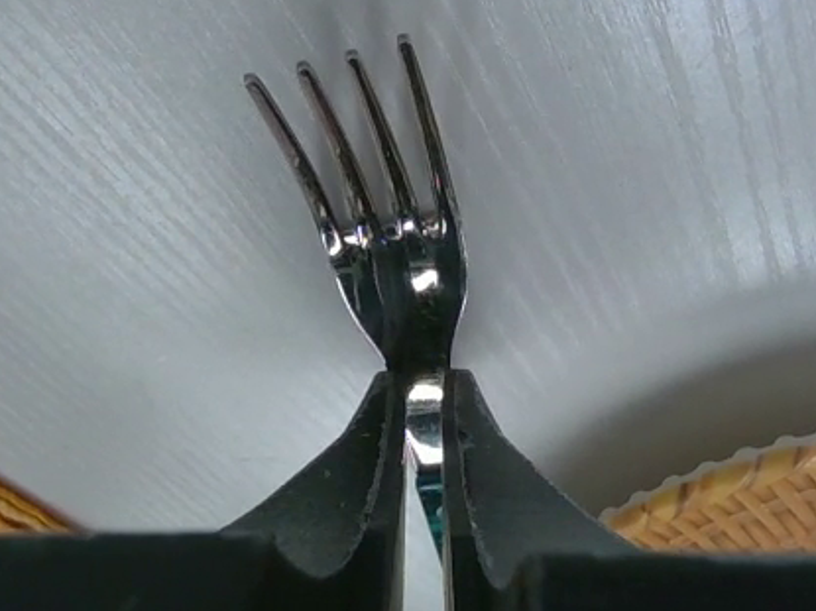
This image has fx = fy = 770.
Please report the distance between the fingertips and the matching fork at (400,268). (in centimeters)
2.9cm
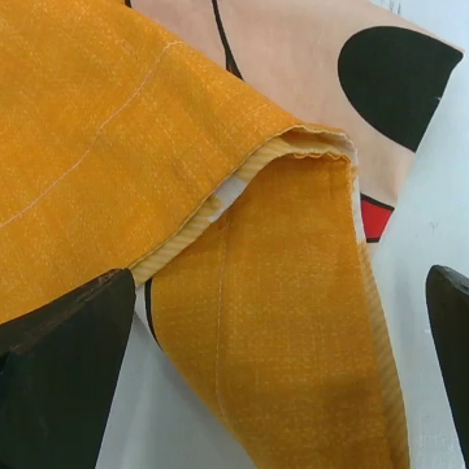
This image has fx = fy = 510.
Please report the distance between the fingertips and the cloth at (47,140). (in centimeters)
10.5cm
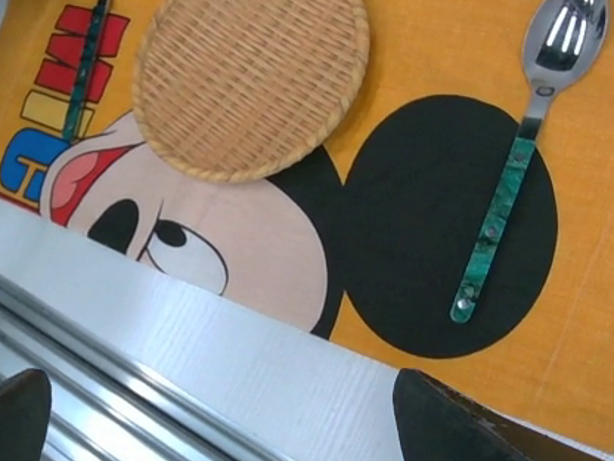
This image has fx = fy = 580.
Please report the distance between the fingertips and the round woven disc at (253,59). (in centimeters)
34.2cm
